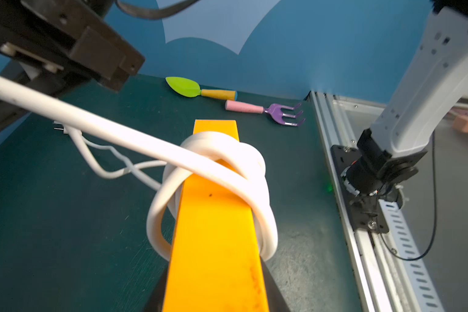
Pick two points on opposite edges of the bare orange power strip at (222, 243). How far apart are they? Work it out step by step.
Actual size ≈ 3.2 cm
Opposite edges: (172, 243), (256, 243)
Apparent size = 256 − 172 = 84 px
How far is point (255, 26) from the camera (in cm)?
51.7
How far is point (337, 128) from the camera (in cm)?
52.4
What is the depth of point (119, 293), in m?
0.293
